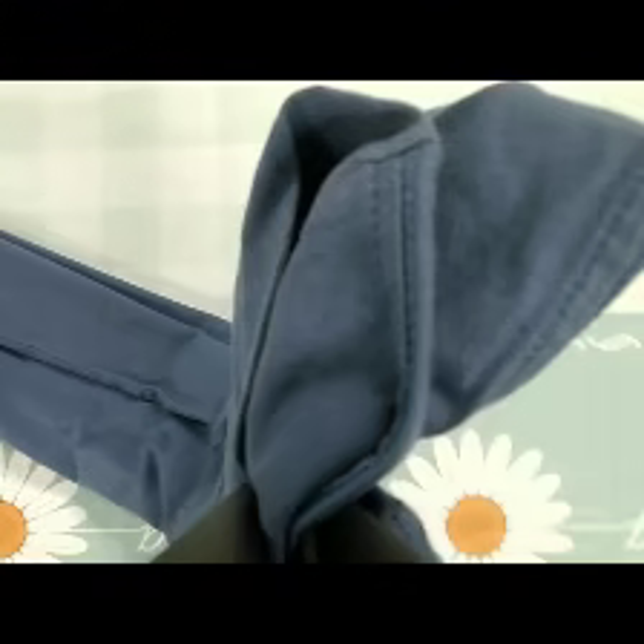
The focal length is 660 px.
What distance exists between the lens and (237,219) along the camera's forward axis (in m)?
0.443

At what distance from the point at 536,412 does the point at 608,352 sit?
6.0 centimetres

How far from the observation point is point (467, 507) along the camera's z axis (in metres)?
0.435

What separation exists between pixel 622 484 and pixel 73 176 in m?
0.417

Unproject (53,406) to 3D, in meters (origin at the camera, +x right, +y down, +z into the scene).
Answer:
(-0.151, 0.033, 0.440)

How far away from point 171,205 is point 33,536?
0.243 meters

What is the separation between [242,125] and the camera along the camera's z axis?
0.445 metres

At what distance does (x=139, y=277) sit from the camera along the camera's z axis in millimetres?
445

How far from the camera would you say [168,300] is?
0.443 m

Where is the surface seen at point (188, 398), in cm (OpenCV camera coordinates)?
(-6.1, 2.7, 43.8)

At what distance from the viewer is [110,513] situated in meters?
0.444

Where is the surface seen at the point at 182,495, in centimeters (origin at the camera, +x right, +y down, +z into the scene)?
(-6.4, 9.2, 43.6)

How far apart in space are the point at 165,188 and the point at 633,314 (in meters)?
0.320

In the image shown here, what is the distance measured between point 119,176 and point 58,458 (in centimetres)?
19.5

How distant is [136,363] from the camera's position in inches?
17.32

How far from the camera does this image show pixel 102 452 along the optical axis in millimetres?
440

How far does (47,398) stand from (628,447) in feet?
1.254

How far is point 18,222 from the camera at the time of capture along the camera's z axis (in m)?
0.450
